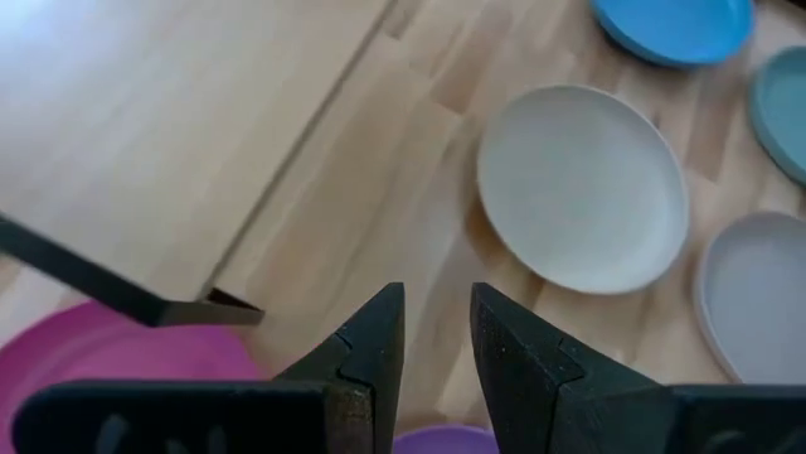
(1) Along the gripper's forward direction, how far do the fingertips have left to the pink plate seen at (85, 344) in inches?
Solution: About 5.7 in
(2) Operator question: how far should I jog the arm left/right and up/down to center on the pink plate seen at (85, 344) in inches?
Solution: Left 9.4 in; down 4.7 in
